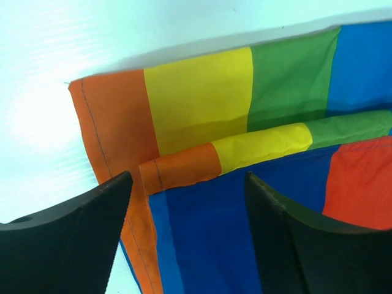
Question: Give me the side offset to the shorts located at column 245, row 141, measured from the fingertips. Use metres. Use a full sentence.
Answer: Taken left-right from the claw, the shorts located at column 245, row 141 is located 0.038m right.

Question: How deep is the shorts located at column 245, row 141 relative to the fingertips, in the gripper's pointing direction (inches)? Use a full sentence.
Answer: For the fingertips to be even with the shorts located at column 245, row 141, the arm must advance 0.9in.

